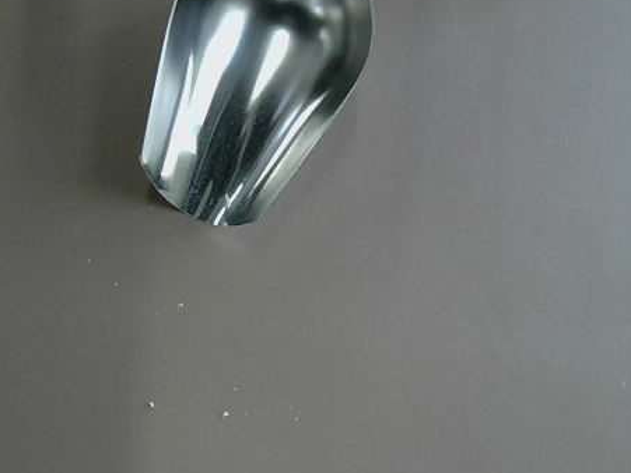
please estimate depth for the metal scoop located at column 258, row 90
~32.6 cm

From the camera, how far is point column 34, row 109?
~33.9 cm

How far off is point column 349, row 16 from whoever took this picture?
~32.1 cm

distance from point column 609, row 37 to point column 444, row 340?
~19.4 cm

